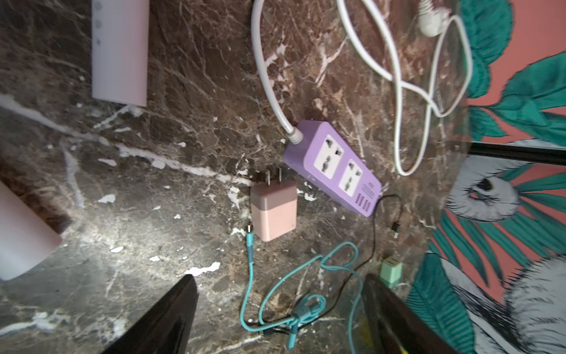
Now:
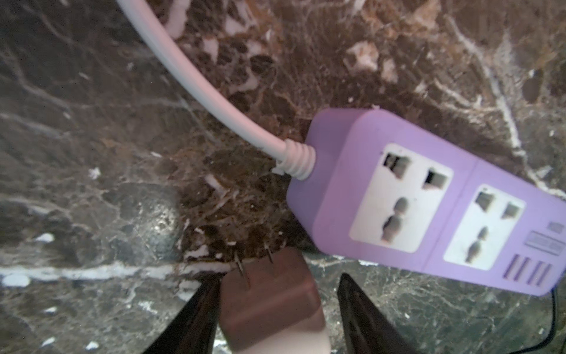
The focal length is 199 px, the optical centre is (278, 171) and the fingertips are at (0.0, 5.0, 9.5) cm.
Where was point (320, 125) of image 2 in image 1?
[303, 124]
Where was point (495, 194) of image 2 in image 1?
[354, 164]
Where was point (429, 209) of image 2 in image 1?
[336, 163]
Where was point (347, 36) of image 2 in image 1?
[314, 94]
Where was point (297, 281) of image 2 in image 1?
[290, 185]
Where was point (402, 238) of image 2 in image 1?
[327, 172]
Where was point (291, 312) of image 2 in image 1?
[288, 195]
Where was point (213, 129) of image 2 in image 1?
[264, 115]
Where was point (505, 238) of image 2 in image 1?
[356, 183]
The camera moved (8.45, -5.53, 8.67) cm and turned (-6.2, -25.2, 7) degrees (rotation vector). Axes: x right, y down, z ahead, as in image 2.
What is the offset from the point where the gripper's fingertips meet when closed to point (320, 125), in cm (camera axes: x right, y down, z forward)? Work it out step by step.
Same point in image 1: (303, 124)
Lens distortion: small
With the camera's turn undone = (303, 124) rotated by (6.2, 25.2, -7) degrees = (398, 81)
Disparity in x = 398 - 320 = 78 px
Pixels from centre = 398 - 278 = 120 px
Depth = (focal length * move right - pixels from centre * move ahead) / disparity = (199 * 8.45 - 120 * 8.67) / 78 = (1681.55 - 1040.4) / 78 = 641.15 / 78 = 8.2 cm
Right of the camera = (x - centre x) * depth / focal length = (320 - 278) * 8.2 / 199 = 1.7 cm
Down from the camera = (y - centre y) * depth / focal length = (125 - 171) * 8.2 / 199 = -1.9 cm
From the fingertips = (right, down, depth) - fingertips = (1.7, -1.9, 8.2) - (0.0, 5.0, 9.5) = (1.7, -6.9, -1.3) cm
Would the fingertips close on that exact spot? no
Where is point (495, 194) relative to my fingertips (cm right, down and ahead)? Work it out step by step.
Same point in image 1: (354, 164)
Lens distortion: small
With the camera's turn undone = (354, 164) rotated by (6.2, 25.2, -7) degrees = (483, 116)
Disparity in y = 116 - 194 = -78 px
Pixels from centre = 116 - 171 = -55 px
Depth = (focal length * move down - pixels from centre * move ahead) / disparity = (199 * (-5.53) - (-55) * 8.67) / (-78) = (-1100.47 - (-476.85)) / (-78) = -623.62 / (-78) = 8.0 cm
Right of the camera = (x - centre x) * depth / focal length = (495 - 278) * 8.0 / 199 = 8.7 cm
Down from the camera = (y - centre y) * depth / focal length = (194 - 171) * 8.0 / 199 = 0.9 cm
From the fingertips = (right, down, depth) - fingertips = (8.7, 0.9, 8.0) - (0.0, 5.0, 9.5) = (8.7, -4.1, -1.5) cm
Would the fingertips close on that exact spot? no
